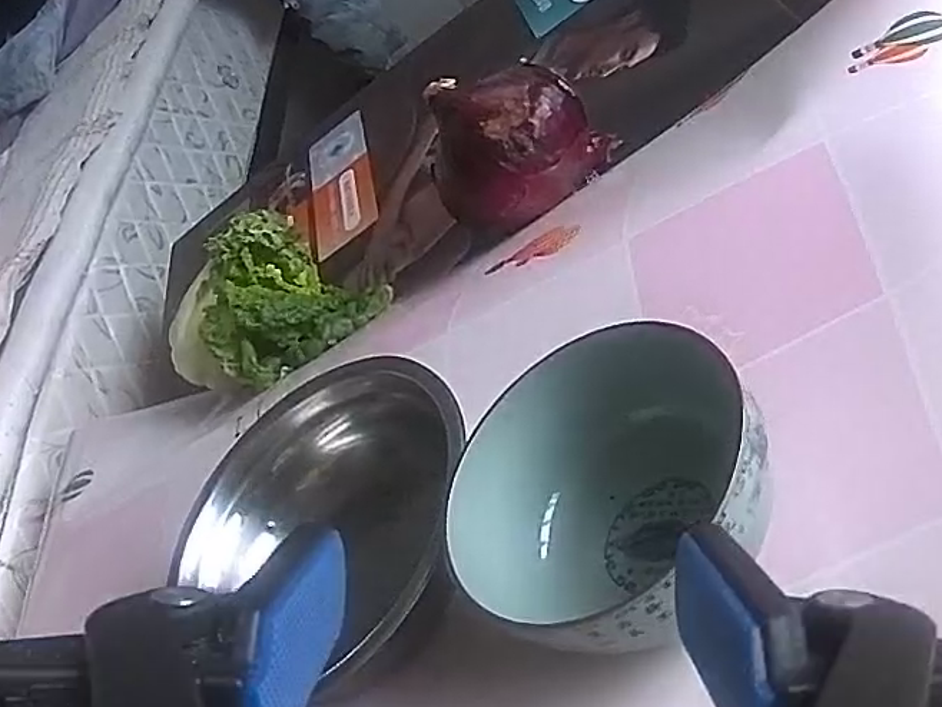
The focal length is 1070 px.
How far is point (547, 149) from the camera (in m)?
0.62
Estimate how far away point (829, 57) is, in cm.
52.1
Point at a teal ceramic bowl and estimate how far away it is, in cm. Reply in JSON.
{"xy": [629, 435], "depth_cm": 40.7}
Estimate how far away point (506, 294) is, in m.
0.55
